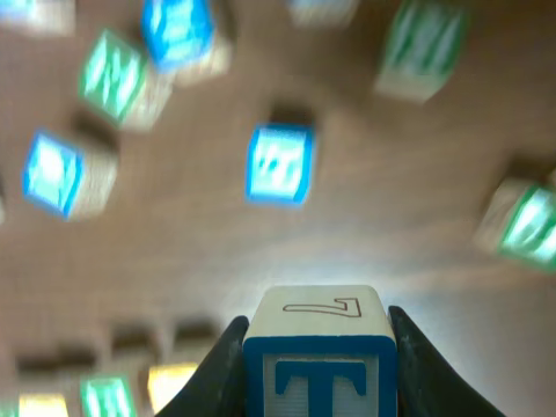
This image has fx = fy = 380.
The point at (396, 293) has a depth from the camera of 0.21 meters.
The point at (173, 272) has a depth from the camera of 0.23 meters.
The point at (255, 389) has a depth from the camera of 0.08 meters.
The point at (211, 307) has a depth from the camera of 0.23 meters.
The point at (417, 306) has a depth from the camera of 0.21 meters.
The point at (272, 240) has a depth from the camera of 0.22 meters.
